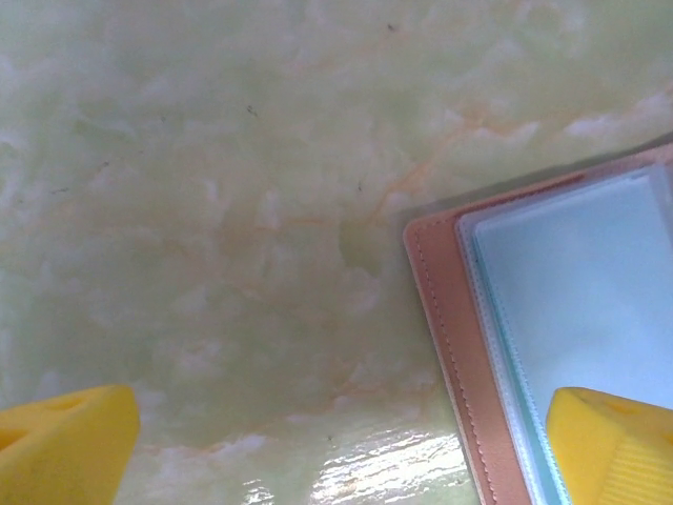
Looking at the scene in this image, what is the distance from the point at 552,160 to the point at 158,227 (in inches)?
5.10

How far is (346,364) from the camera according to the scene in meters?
0.132

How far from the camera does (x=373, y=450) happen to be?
0.431 feet

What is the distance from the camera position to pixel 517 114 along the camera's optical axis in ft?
0.438

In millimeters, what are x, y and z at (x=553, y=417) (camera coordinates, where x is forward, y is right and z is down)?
(90, 48, 36)

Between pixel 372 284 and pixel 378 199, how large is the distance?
27 millimetres

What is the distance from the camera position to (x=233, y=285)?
133 millimetres

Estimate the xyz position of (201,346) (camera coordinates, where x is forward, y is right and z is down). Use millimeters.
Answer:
(132, -43, 30)

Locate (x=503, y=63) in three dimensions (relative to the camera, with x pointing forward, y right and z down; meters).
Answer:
(0.134, 0.054, -0.062)

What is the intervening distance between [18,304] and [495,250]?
15.3 cm

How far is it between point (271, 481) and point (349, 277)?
0.229ft

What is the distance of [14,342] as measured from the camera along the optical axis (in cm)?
13.3

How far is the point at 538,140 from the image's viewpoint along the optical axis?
0.133 metres

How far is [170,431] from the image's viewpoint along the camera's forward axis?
0.132 meters

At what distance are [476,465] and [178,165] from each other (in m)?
0.136

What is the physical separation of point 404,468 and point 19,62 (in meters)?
0.182

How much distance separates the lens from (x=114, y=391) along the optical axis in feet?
0.280

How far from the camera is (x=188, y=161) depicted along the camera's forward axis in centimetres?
13.4
